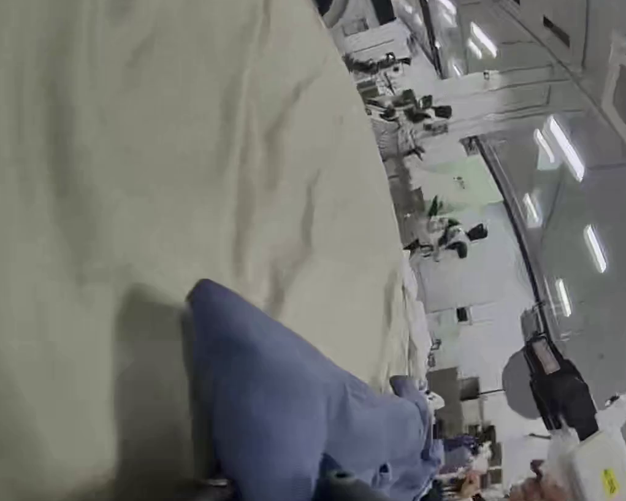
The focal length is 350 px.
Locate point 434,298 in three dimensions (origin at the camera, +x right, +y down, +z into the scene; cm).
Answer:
(189.7, 69.7, 522.0)

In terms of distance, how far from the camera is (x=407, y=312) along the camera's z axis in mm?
730

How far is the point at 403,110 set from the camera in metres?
4.485

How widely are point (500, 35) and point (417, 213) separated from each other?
5331mm

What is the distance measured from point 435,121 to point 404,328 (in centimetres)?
451.8

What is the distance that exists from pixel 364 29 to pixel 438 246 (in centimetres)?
326.5

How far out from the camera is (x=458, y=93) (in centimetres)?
625.0

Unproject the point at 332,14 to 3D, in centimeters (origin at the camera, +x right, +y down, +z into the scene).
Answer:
(10.7, -101.5, 130.0)

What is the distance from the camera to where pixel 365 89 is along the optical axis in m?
6.802

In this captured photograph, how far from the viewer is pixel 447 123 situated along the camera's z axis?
664.2 centimetres

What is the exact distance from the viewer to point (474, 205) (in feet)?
16.472

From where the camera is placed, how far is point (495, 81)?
19.868 feet

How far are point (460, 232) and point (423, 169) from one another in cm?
188.5

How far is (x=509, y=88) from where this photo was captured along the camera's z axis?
19.434 ft

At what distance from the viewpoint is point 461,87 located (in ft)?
20.565

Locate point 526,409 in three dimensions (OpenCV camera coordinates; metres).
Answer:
(2.413, 1.628, 3.145)

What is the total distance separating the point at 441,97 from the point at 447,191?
2.374 m

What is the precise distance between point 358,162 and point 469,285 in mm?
5191
